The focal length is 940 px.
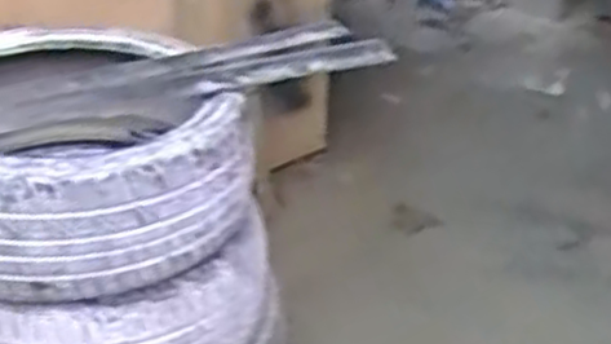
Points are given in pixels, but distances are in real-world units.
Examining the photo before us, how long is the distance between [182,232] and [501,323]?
1104 millimetres

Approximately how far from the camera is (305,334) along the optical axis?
2272 millimetres

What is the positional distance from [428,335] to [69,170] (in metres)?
1.224

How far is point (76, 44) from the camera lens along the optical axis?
1835 mm

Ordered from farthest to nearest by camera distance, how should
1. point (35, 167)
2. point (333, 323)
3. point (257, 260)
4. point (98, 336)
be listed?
1. point (333, 323)
2. point (257, 260)
3. point (98, 336)
4. point (35, 167)

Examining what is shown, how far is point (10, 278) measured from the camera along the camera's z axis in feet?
4.741

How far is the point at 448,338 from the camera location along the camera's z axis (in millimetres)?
2328

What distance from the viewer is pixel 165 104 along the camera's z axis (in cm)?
162.2

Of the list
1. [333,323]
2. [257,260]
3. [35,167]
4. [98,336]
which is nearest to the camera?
[35,167]

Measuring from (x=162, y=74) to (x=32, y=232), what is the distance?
423 mm

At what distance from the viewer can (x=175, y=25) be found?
7.866 ft

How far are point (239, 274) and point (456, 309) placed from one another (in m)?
0.879

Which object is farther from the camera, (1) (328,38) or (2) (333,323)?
(2) (333,323)

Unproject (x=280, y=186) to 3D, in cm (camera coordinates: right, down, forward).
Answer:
(-7.4, 4.6, 290.3)

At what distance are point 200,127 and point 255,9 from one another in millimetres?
965

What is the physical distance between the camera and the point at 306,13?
2542 mm

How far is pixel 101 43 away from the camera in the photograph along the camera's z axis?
6.046 feet

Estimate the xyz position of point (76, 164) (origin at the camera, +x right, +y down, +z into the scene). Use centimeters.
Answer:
(-32.7, -0.9, 138.0)

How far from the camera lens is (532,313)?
2.344m

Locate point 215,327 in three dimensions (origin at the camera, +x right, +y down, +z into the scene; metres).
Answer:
(-0.157, 0.272, 1.645)

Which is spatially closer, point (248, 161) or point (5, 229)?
point (5, 229)

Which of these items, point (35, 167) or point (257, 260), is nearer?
point (35, 167)

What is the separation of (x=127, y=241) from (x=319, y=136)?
61.01 inches
